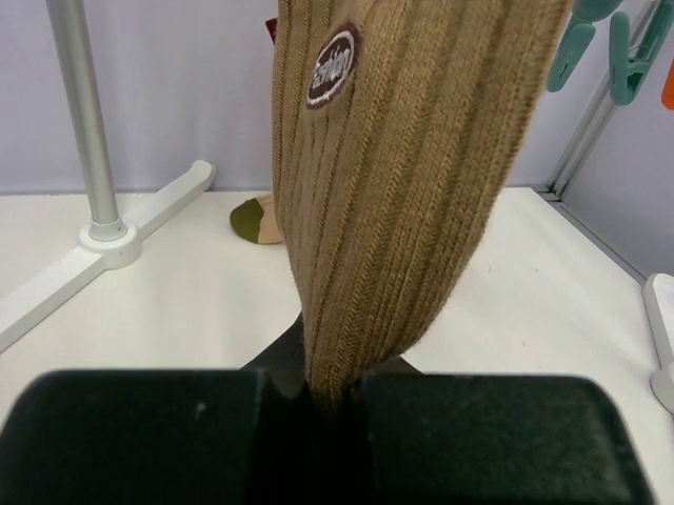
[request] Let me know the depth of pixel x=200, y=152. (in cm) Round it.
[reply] About 55 centimeters
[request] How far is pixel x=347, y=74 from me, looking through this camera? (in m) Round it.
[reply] About 0.06 meters
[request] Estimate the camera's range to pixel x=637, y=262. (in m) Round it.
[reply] About 0.65 meters
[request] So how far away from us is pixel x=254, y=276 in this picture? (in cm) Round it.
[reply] About 45 centimeters
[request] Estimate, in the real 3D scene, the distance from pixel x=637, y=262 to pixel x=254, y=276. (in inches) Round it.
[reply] About 24 inches
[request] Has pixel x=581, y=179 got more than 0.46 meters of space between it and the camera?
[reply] Yes
